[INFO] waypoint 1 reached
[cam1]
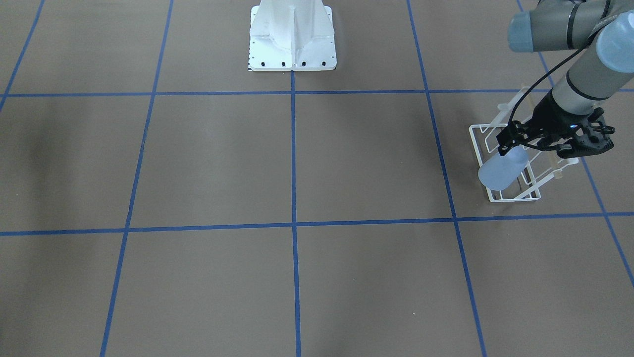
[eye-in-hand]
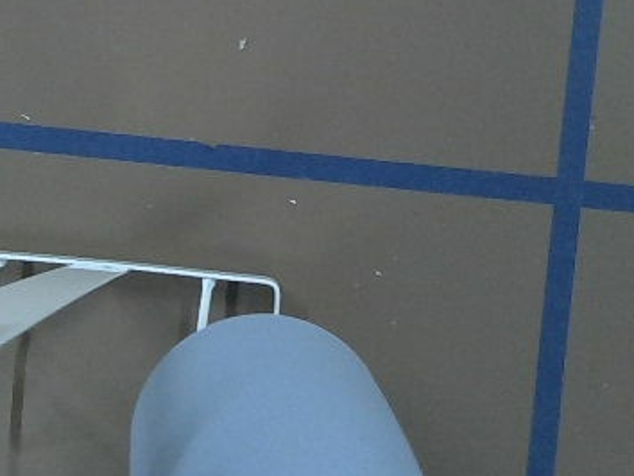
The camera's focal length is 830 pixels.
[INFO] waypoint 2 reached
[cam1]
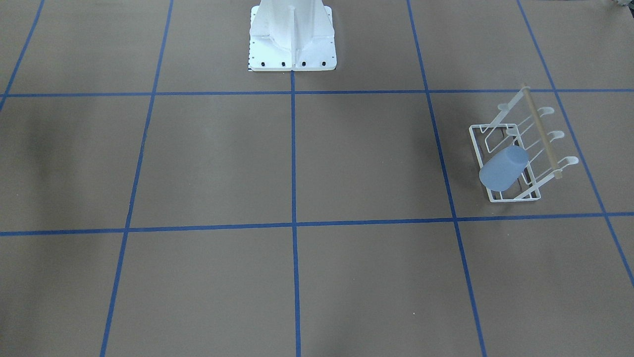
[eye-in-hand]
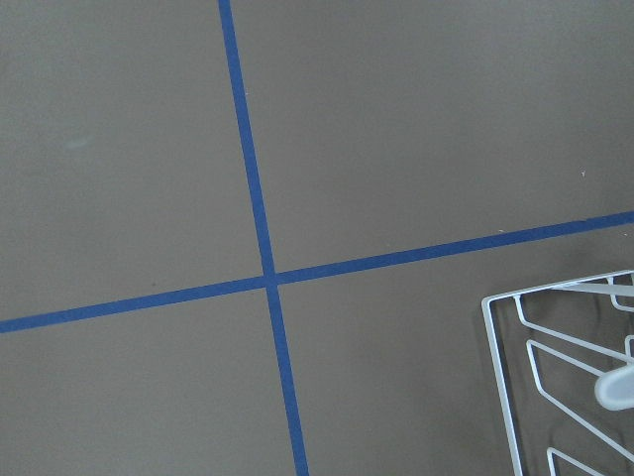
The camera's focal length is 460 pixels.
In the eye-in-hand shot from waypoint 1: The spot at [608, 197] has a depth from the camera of 321mm.
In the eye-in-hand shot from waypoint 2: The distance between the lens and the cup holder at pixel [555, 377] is 381mm.
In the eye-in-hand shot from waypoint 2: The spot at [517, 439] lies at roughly 379mm from the camera.
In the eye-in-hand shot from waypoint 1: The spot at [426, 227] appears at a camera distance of 317mm.
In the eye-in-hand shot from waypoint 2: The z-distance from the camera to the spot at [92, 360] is 384mm.
